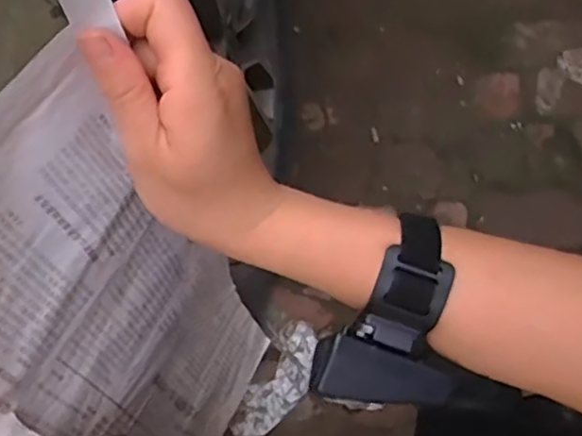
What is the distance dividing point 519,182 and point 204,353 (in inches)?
29.60

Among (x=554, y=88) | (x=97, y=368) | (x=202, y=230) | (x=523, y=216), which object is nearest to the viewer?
(x=202, y=230)

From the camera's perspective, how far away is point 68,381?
357 millimetres

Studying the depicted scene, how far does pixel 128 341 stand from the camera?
393mm

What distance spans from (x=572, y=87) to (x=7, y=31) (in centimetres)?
115.3

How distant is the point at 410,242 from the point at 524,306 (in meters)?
0.063

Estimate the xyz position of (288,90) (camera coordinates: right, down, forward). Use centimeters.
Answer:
(-0.2, -22.0, 114.5)

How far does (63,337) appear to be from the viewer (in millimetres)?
340

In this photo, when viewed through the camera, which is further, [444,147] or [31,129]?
[444,147]

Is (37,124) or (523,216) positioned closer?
(37,124)

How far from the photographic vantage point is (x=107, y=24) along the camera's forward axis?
0.287m

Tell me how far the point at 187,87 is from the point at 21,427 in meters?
0.172

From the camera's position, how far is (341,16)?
1.286 meters

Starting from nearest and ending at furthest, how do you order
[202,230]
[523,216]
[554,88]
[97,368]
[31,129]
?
[31,129] → [202,230] → [97,368] → [523,216] → [554,88]

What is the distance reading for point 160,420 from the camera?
49.0 centimetres

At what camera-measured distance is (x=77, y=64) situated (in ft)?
0.960

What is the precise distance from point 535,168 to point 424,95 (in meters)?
0.244

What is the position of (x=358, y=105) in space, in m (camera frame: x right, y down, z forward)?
(0.124, -0.205, 1.197)

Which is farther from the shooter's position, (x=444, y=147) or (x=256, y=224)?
(x=444, y=147)

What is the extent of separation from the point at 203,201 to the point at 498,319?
0.494 feet

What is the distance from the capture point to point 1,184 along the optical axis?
0.283 metres

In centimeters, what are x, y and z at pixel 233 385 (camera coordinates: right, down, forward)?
(-4.7, 14.3, 58.8)

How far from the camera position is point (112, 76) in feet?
0.956
